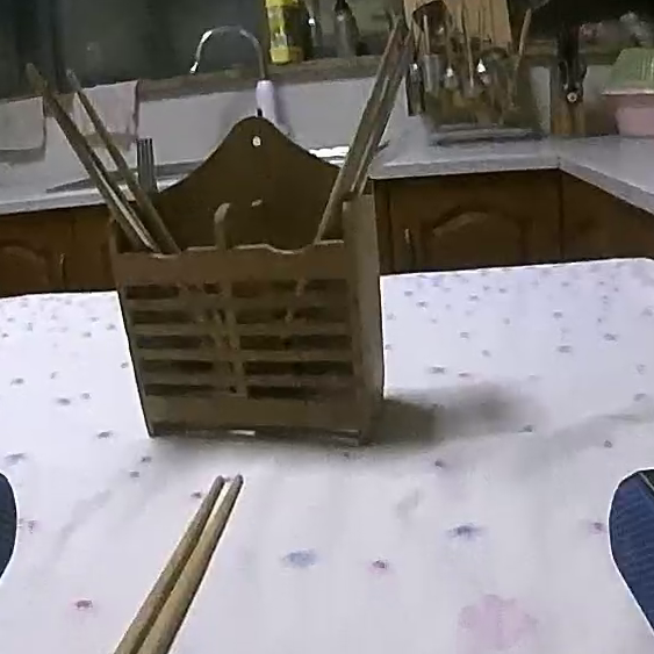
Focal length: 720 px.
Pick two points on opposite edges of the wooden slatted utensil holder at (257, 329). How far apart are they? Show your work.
True size ≈ 19.1 cm
Edges: (240, 123), (252, 431)
Size in the image = sqrt((252 - 240)^2 + (431 - 123)^2) = 308 px
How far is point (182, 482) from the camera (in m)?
0.37
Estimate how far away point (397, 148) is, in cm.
177.9
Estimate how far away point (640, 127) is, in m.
1.63
